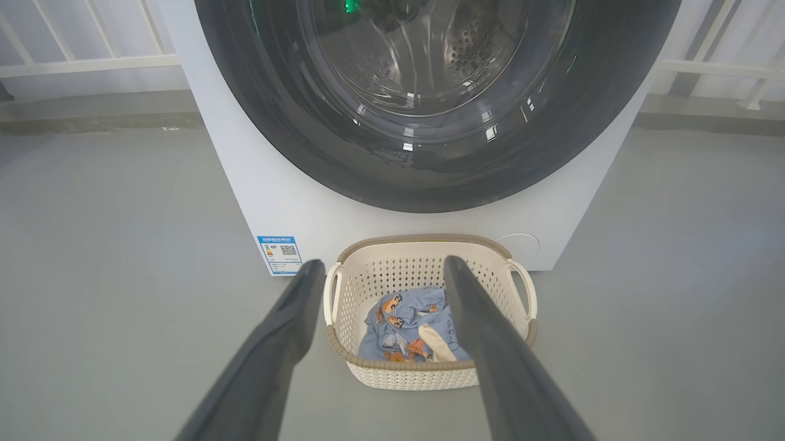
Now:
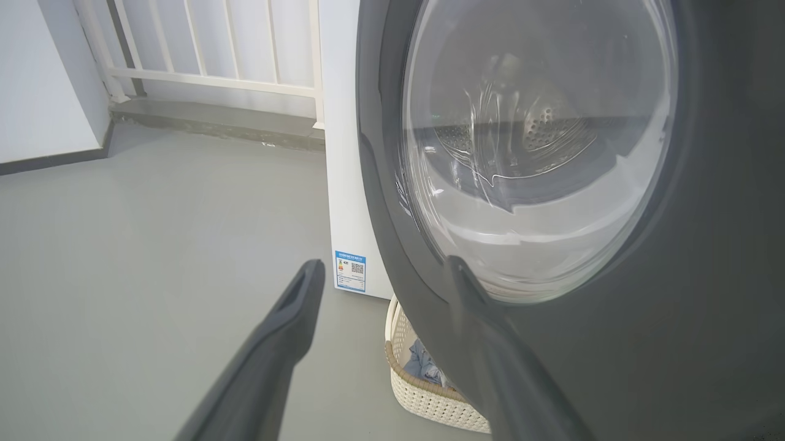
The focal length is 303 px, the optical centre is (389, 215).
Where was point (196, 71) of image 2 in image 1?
[61, 57]
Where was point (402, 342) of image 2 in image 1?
[354, 316]
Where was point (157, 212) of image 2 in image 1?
[48, 235]
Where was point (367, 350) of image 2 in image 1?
[319, 333]
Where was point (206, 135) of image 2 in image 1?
[96, 131]
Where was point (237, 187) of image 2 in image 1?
[142, 185]
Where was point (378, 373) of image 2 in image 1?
[334, 355]
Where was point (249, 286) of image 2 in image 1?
[173, 296]
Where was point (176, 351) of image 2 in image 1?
[98, 390]
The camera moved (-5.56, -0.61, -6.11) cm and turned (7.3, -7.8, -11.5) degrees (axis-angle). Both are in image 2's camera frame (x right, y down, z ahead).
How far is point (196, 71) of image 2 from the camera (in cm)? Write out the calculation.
Match in image 1: (61, 57)
Lens distortion: too large to triangulate
Estimated depth ≈ 128.3 cm
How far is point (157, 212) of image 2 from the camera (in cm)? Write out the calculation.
Match in image 1: (48, 235)
Lens distortion: too large to triangulate
Estimated depth ≈ 86.4 cm
